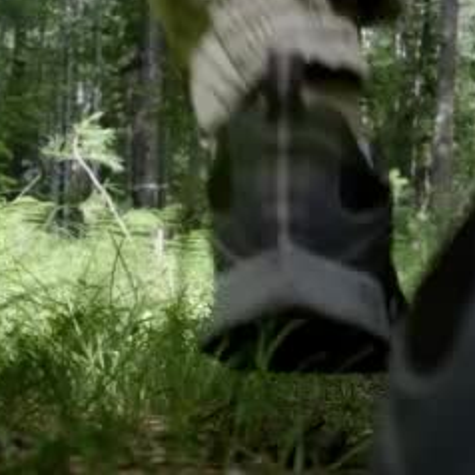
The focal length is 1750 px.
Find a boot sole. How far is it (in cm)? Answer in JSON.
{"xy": [298, 316], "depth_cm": 99.1}
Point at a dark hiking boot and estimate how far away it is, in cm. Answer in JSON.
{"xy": [298, 240], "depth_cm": 99.9}
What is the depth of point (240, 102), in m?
1.025
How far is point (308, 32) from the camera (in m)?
1.033
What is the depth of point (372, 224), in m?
1.047
